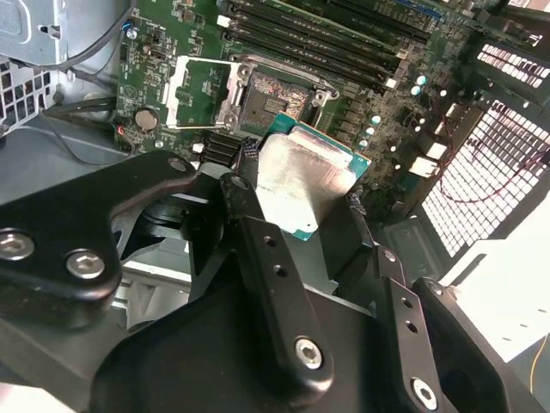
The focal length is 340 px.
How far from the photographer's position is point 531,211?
205mm

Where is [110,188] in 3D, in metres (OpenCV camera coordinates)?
(-0.039, -0.004, 0.081)

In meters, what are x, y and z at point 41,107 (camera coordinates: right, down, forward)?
(-0.215, -0.090, 0.312)

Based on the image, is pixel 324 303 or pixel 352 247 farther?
pixel 352 247

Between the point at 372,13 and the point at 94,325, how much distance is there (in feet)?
0.956

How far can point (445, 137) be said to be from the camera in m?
0.312

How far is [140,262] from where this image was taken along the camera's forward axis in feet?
0.766

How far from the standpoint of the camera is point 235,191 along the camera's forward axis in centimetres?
10.5

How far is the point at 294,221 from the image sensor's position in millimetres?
154

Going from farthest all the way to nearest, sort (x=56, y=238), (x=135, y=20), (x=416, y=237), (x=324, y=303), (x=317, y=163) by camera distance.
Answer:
(x=416, y=237) → (x=135, y=20) → (x=317, y=163) → (x=324, y=303) → (x=56, y=238)

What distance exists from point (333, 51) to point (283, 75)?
4.7 cm

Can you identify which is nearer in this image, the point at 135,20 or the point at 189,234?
the point at 189,234

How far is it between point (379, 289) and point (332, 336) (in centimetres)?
2.8

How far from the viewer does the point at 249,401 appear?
0.058m

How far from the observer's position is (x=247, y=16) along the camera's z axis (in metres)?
0.271

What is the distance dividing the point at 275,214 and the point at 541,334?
59.0 centimetres

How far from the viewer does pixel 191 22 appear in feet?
0.915

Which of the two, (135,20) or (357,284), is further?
(135,20)

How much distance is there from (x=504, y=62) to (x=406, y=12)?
0.272 feet

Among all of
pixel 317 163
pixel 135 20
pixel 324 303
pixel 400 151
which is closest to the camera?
pixel 324 303

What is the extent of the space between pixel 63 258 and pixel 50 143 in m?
0.319

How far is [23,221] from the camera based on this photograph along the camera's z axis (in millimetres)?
64

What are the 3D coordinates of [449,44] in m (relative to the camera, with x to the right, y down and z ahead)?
(0.147, -0.135, 0.283)
